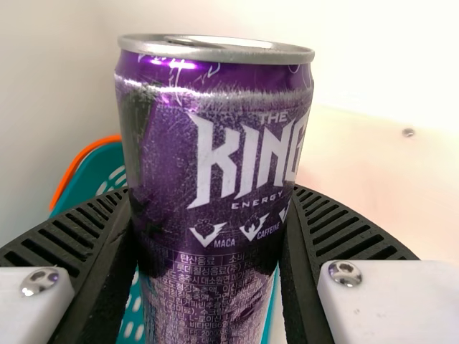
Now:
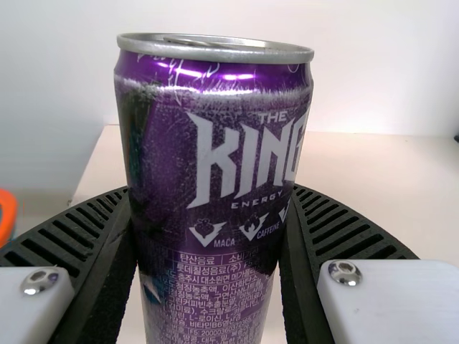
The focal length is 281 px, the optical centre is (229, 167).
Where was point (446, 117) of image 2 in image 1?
out of view
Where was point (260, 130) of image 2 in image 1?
moved
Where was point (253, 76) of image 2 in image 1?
moved
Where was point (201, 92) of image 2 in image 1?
moved
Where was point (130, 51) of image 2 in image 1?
on the gripper
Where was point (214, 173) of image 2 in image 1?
moved
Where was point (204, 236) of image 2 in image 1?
moved
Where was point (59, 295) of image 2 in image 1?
on the gripper
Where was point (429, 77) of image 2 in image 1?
out of view
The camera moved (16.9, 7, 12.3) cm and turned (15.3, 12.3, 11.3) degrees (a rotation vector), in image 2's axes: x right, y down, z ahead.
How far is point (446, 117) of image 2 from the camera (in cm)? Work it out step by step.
Same point in image 1: out of view, so can't triangulate
Depth by eye ≈ 37.5 cm
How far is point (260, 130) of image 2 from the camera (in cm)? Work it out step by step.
Same point in image 1: it moved, so can't triangulate
Depth by eye ≈ 6.8 cm
